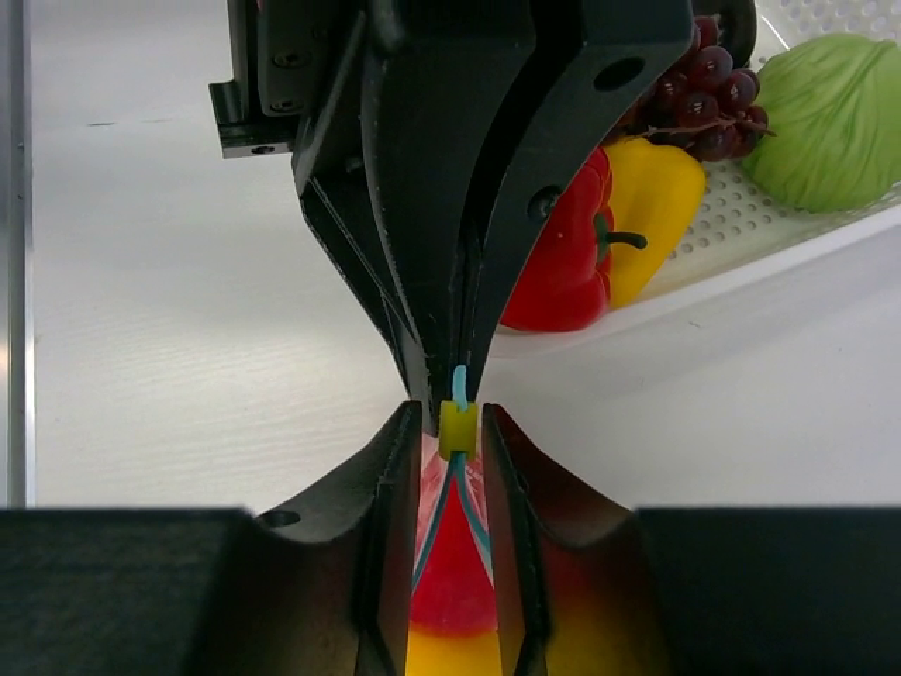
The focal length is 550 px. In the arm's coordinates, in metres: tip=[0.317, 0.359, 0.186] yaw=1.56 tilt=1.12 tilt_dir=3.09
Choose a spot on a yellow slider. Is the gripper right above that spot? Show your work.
Yellow slider: pixel (458, 427)
Going straight down, the gripper lands at: (449, 415)
Error right in the image ~ 0.002 m
Error up in the image ~ -0.004 m
Image right, in the arm's axes = (cos(yaw), sin(yaw)) = (cos(1.56), sin(1.56)) = (0.011, 1.000)
Image up, in the arm's axes = (-sin(yaw), cos(yaw)) = (-1.000, 0.011)
Move = error right * image right + error up * image up = 0.002 * (0.011, 1.000) + (-0.004) * (-1.000, 0.011) = (0.004, 0.002) m
Goal = tip + move = (0.317, 0.359) + (0.004, 0.002) = (0.321, 0.361) m
Distance to move = sqrt(0.004**2 + 0.002**2) = 0.004 m
Lined up (within 0.02 m)? 0.004 < 0.02, so yes
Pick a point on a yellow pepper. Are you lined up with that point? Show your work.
Yellow pepper: pixel (658, 197)
Going straight down, the gripper lands at: (449, 415)
Error right in the image ~ 0.112 m
Error up in the image ~ 0.120 m
Image right, in the arm's axes = (cos(yaw), sin(yaw)) = (cos(1.56), sin(1.56)) = (0.011, 1.000)
Image up, in the arm's axes = (-sin(yaw), cos(yaw)) = (-1.000, 0.011)
Move = error right * image right + error up * image up = 0.112 * (0.011, 1.000) + 0.120 * (-1.000, 0.011) = (-0.119, 0.113) m
Goal = tip + move = (0.317, 0.359) + (-0.119, 0.113) = (0.198, 0.472) m
Distance to move = sqrt((-0.119)**2 + 0.113**2) = 0.164 m
Lined up (within 0.02 m)? 0.164 >= 0.02, so no
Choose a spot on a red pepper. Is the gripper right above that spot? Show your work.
Red pepper: pixel (563, 269)
Going straight down, the gripper lands at: (449, 415)
Error right in the image ~ 0.047 m
Error up in the image ~ 0.061 m
Image right, in the arm's axes = (cos(yaw), sin(yaw)) = (cos(1.56), sin(1.56)) = (0.011, 1.000)
Image up, in the arm's axes = (-sin(yaw), cos(yaw)) = (-1.000, 0.011)
Move = error right * image right + error up * image up = 0.047 * (0.011, 1.000) + 0.061 * (-1.000, 0.011) = (-0.060, 0.048) m
Goal = tip + move = (0.317, 0.359) + (-0.060, 0.048) = (0.257, 0.407) m
Distance to move = sqrt((-0.060)**2 + 0.048**2) = 0.077 m
Lined up (within 0.02 m)? 0.077 >= 0.02, so no
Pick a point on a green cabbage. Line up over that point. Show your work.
Green cabbage: pixel (831, 119)
Going straight down, the gripper lands at: (449, 415)
Error right in the image ~ 0.207 m
Error up in the image ~ 0.165 m
Image right, in the arm's axes = (cos(yaw), sin(yaw)) = (cos(1.56), sin(1.56)) = (0.011, 1.000)
Image up, in the arm's axes = (-sin(yaw), cos(yaw)) = (-1.000, 0.011)
Move = error right * image right + error up * image up = 0.207 * (0.011, 1.000) + 0.165 * (-1.000, 0.011) = (-0.163, 0.209) m
Goal = tip + move = (0.317, 0.359) + (-0.163, 0.209) = (0.154, 0.568) m
Distance to move = sqrt((-0.163)**2 + 0.209**2) = 0.265 m
Already lined up (within 0.02 m)? 0.265 >= 0.02, so no
